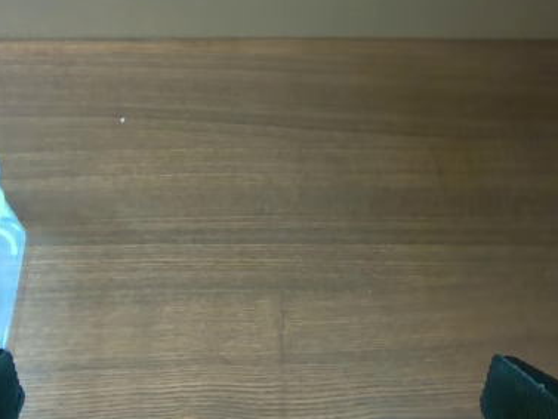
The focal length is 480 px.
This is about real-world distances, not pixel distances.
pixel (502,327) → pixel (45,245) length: 38.9 cm
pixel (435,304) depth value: 41.5 cm
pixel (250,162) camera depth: 45.3 cm
